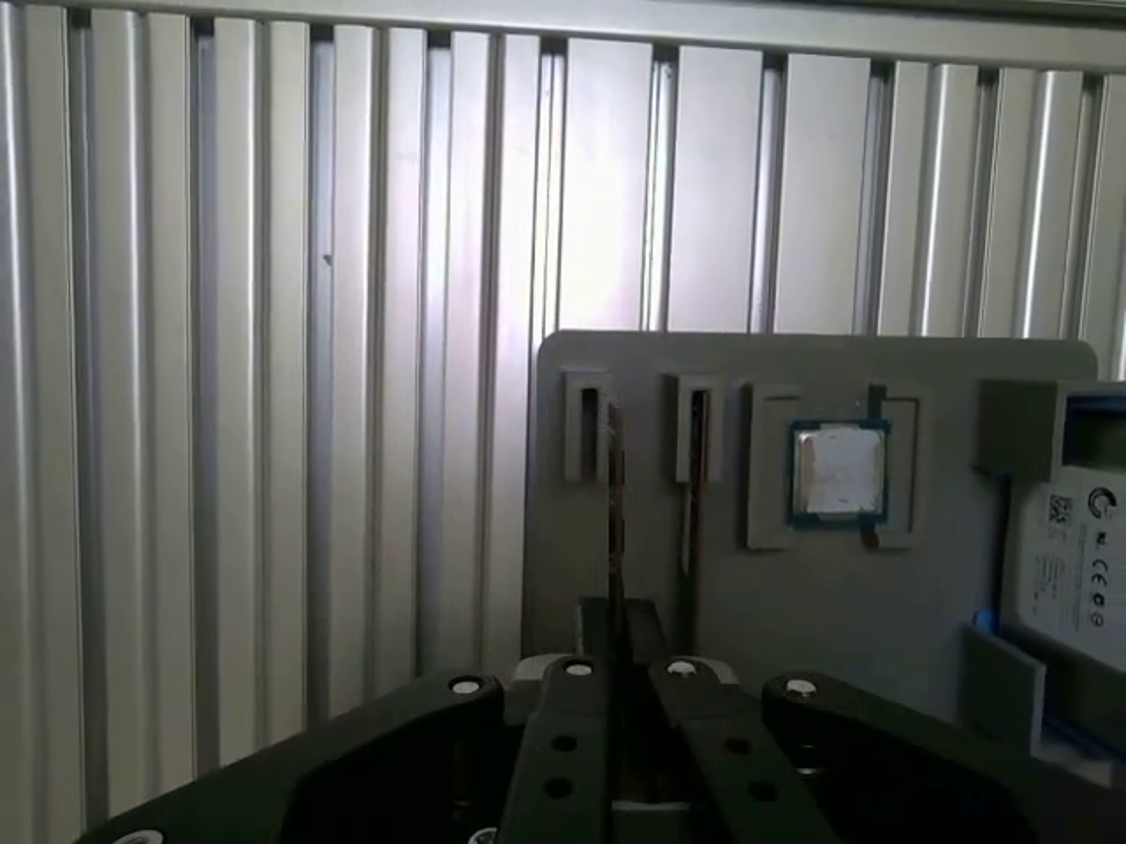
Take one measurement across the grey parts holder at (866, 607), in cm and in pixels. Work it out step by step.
Real size: about 17.1 cm
Edges: (529, 512), (997, 530)
Size in the image = sqrt((997 - 529)^2 + (530 - 512)^2) = 468 px
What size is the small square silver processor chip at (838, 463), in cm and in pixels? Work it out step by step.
Real size: about 3.2 cm
Edges: (837, 517), (840, 424)
Size in the image = sqrt((840 - 837)^2 + (517 - 424)^2) = 93 px
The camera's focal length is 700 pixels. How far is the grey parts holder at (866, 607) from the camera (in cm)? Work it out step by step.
Distance from the camera = focal length * real size / size in the image = 700 * 17.1 / 468 = 25.6 cm
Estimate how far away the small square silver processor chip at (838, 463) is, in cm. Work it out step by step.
Distance from the camera = focal length * real size / size in the image = 700 * 3.2 / 93 = 24.1 cm
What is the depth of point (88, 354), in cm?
24.0
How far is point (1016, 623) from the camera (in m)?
0.24
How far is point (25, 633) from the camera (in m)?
0.24
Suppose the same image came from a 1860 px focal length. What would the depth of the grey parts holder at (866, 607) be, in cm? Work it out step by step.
Distance from the camera = focal length * real size / size in the image = 1860 * 17.1 / 468 = 68.0 cm
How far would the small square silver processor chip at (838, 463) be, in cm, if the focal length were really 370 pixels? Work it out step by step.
Distance from the camera = focal length * real size / size in the image = 370 * 3.2 / 93 = 12.7 cm
